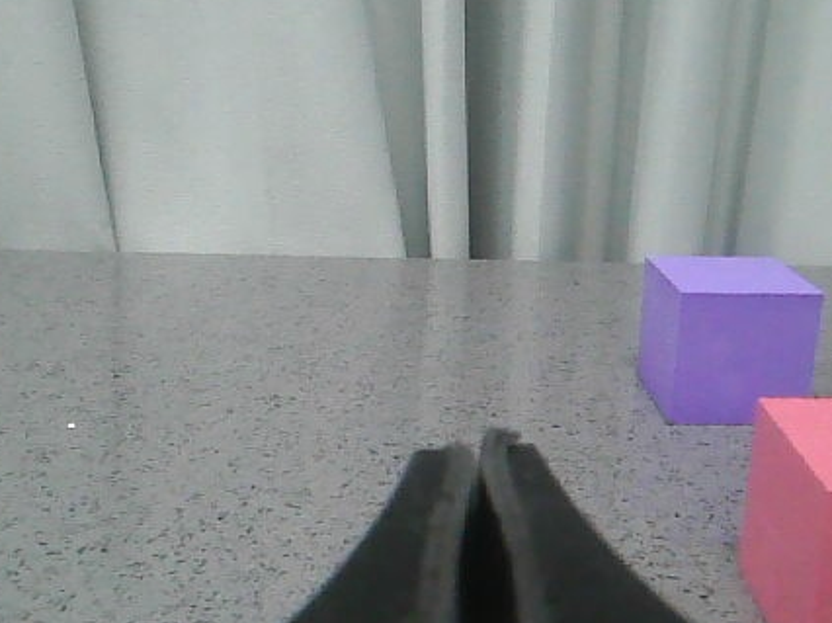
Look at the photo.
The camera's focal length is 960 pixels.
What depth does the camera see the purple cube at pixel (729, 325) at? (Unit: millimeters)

The camera is 400 mm from the purple cube at pixel (729, 325).

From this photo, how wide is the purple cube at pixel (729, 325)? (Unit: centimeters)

roughly 7.8 cm

